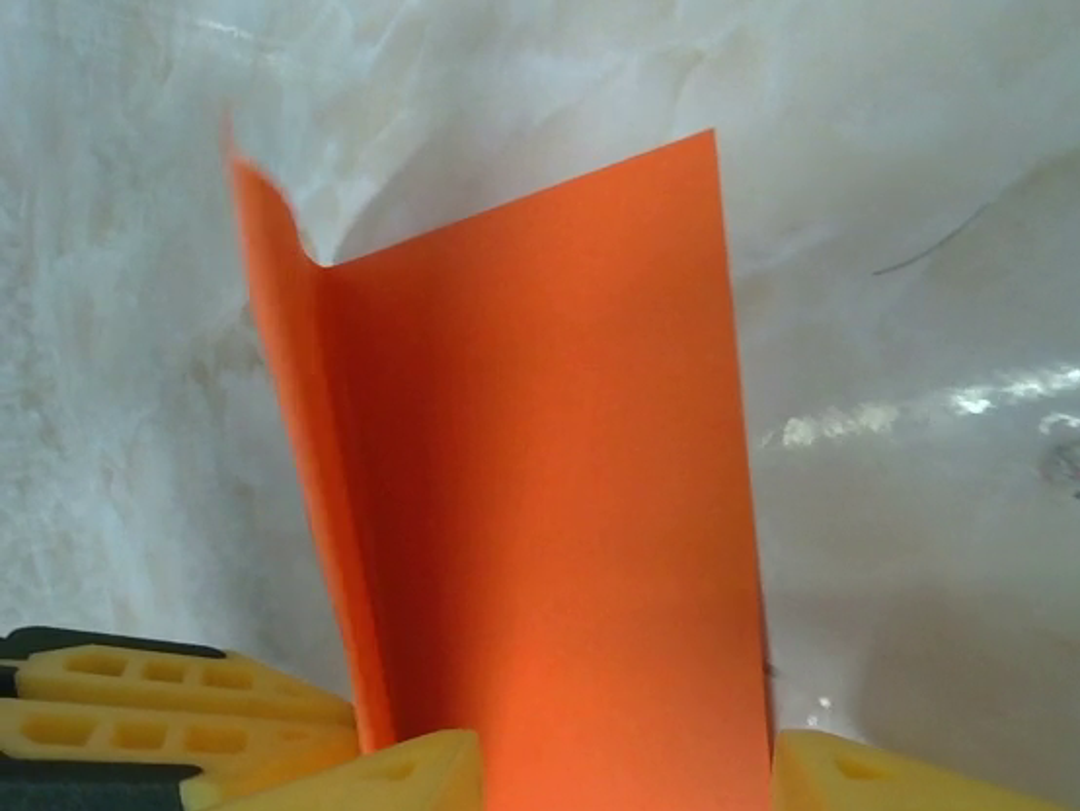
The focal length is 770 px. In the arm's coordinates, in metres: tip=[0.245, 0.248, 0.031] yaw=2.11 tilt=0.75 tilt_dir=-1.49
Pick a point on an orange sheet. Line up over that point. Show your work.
Orange sheet: at (509, 388)
Going straight down, the gripper lands at: (730, 701)
Offset right in the image ≈ -0.042 m
Offset up in the image ≈ 0.044 m
Image right, in the arm's axes = (cos(yaw), sin(yaw)) = (cos(2.11), sin(2.11)) = (-0.513, 0.858)
Image up, in the arm's axes = (-sin(yaw), cos(yaw)) = (-0.858, -0.513)
Move = offset right * image right + offset up * image up = -0.042 * (-0.513, 0.858) + 0.044 * (-0.858, -0.513) = (-0.016, -0.059) m
New position = tip + move = (0.245, 0.248) + (-0.016, -0.059) = (0.229, 0.189) m
Distance to move = sqrt((-0.016)^2 + (-0.059)^2) = 0.061 m
Lined up to begin with (within 0.02 m)? 0.061 >= 0.02, so no
